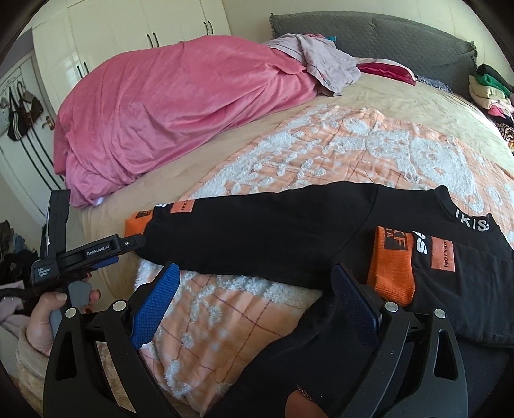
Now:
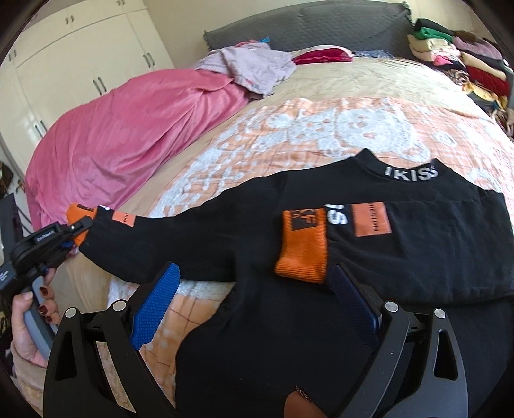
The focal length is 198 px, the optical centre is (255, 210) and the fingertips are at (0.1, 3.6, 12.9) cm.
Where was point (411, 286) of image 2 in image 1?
[461, 322]
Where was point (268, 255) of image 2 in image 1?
[356, 267]
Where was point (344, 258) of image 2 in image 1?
[425, 287]
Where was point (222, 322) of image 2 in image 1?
[311, 335]
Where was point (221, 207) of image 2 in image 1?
[306, 202]
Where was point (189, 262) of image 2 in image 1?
[260, 257]
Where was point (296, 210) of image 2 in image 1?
[389, 228]
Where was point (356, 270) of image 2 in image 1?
[433, 300]
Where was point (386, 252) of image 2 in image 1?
[450, 287]
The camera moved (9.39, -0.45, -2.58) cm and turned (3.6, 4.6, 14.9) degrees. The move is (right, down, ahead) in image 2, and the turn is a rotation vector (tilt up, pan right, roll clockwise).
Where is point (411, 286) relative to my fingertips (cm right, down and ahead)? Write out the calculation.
Match in image 1: (461, 322)
Lens distortion: too large to triangulate
Depth by eye ≈ 12.5 cm
Right of the camera ≈ 13.9 cm
Down from the camera ≈ 6.8 cm
From the fingertips = (right, down, depth) − fingertips = (13.9, 6.8, 12.5) − (0.1, 3.6, 12.9) = (13.8, 3.2, -0.4) cm
Is that point where the fingertips would close? no
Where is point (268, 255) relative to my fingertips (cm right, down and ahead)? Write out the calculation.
Match in image 1: (356, 267)
Lens distortion: too large to triangulate
Depth by eye ≈ 20.9 cm
Right of the camera = (x − centre x) × depth ÷ focal length = (268 − 255) × 20.9 ÷ 198 = 1.4 cm
Down from the camera = (y − centre y) × depth ÷ focal length = (255 − 210) × 20.9 ÷ 198 = 4.7 cm
From the fingertips = (right, down, depth) − fingertips = (1.4, 4.7, 20.9) − (0.1, 3.6, 12.9) = (1.3, 1.1, 8.0) cm
Is that point where the fingertips would close? no
